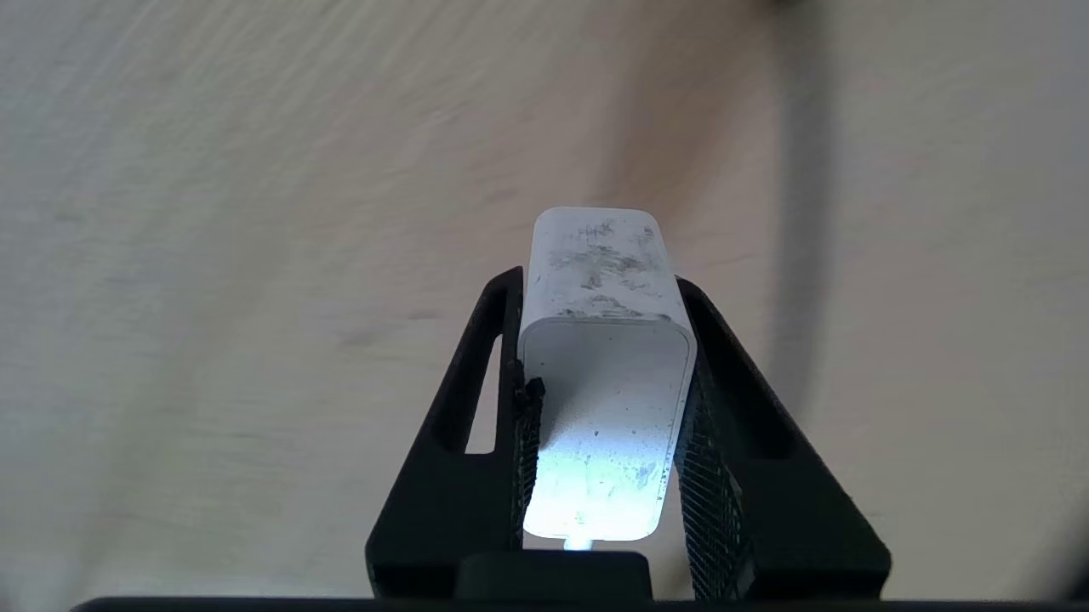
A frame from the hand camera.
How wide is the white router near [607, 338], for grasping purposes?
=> 0.025 m
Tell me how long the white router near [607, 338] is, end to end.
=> 0.069 m
